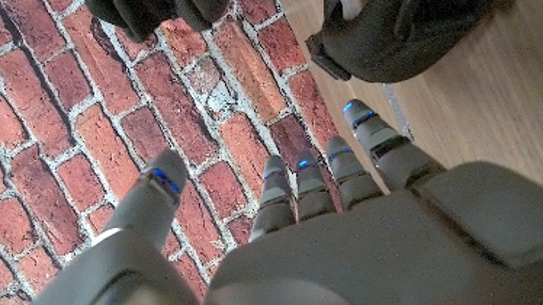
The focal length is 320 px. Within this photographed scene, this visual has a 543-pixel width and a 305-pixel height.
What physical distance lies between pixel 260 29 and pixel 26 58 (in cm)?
40.4

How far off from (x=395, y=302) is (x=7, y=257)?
707 mm

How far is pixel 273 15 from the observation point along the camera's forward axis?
0.55 meters

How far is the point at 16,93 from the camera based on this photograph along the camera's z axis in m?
0.55

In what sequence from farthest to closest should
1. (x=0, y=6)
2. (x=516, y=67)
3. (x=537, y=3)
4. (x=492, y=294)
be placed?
(x=0, y=6) → (x=516, y=67) → (x=537, y=3) → (x=492, y=294)

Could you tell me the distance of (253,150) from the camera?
1.805ft

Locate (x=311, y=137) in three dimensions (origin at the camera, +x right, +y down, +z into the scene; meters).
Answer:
(0.067, -0.025, 0.547)

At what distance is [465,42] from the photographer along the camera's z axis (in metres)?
0.16

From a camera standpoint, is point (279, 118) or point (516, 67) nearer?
point (516, 67)

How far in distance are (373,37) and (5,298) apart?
2.337 feet

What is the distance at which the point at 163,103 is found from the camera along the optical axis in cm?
54.6

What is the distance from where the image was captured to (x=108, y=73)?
1.786ft

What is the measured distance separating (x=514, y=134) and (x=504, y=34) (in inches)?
1.87

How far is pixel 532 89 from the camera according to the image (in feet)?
0.45

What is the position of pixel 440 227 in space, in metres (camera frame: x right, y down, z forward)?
(0.032, 0.013, 0.063)

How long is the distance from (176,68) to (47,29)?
0.23 meters

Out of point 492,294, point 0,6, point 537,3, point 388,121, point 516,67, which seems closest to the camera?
point 492,294

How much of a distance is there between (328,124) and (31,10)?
0.54 m

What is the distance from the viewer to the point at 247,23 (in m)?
0.54

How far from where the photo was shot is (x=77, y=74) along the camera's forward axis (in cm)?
54.5

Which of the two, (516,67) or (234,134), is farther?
(234,134)

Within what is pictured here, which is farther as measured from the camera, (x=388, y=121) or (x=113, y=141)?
(x=113, y=141)

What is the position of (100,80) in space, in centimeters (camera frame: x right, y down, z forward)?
(-29.3, -11.4, 54.5)
